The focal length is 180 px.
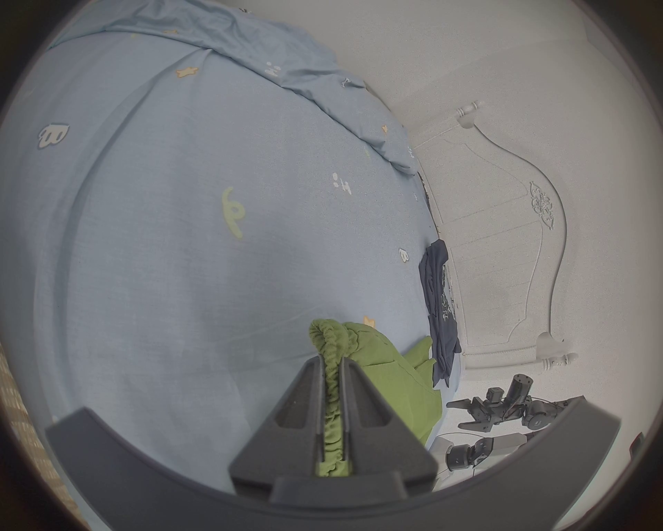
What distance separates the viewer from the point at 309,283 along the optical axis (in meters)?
0.196

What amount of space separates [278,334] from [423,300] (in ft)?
1.394

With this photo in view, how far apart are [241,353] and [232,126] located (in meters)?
0.247

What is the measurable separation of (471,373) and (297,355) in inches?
37.91

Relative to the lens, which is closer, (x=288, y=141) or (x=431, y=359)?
(x=288, y=141)

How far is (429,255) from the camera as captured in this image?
55.8 centimetres

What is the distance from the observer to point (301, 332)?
17.3cm

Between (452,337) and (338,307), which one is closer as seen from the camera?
(338,307)

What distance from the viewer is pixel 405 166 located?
0.586 m

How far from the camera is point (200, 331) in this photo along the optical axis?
11.1 cm

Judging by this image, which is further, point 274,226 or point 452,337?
point 452,337

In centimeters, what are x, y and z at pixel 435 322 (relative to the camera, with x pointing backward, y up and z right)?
(-45.8, -16.1, 30.0)

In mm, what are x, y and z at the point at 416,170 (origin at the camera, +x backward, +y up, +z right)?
(-644, 392, 353)

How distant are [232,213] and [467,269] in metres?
0.947

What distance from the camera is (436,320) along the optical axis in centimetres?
46.3

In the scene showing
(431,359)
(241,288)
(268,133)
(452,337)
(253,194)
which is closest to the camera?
(241,288)

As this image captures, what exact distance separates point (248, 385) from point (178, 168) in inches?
7.82

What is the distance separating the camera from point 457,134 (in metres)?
0.749

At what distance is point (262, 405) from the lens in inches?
4.91

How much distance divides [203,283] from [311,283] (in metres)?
0.110

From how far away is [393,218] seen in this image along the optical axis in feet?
1.416

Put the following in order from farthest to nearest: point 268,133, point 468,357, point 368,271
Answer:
point 468,357 > point 368,271 > point 268,133

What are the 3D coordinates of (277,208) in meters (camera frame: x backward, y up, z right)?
(-0.188, 0.063, -0.059)
